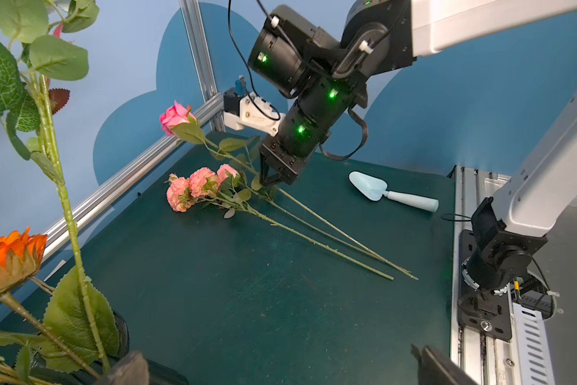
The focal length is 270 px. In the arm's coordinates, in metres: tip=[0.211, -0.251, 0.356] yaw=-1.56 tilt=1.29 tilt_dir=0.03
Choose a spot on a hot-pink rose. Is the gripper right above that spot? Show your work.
Hot-pink rose: pixel (174, 115)
Spot straight below the gripper: below the picture
Offset right in the picture: about -0.170 m
Offset up in the picture: about 0.354 m
Picture right, in the arm's axes = (cos(yaw), sin(yaw)) = (cos(-1.56), sin(-1.56)) = (0.011, -1.000)
Picture up, in the arm's axes = (-sin(yaw), cos(yaw)) = (1.000, 0.011)
Move = offset right * picture right + offset up * picture up = -0.170 * (0.011, -1.000) + 0.354 * (1.000, 0.011) = (0.352, 0.174) m
Goal = tip + move = (0.211, -0.251) + (0.352, 0.174) = (0.563, -0.077) m
Length of the move = sqrt(0.352^2 + 0.174^2) = 0.393 m
Lined up (within 0.02 m)? 0.393 >= 0.02, so no
